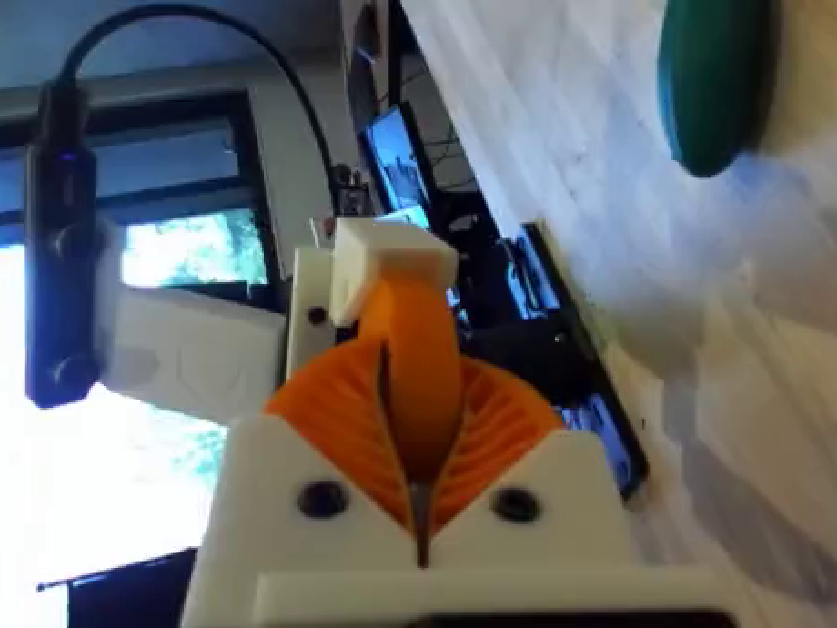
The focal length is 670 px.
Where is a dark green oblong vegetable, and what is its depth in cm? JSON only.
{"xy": [715, 60], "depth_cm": 23.6}
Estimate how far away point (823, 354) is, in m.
0.238
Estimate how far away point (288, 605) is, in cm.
10.6
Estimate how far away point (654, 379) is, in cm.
36.4
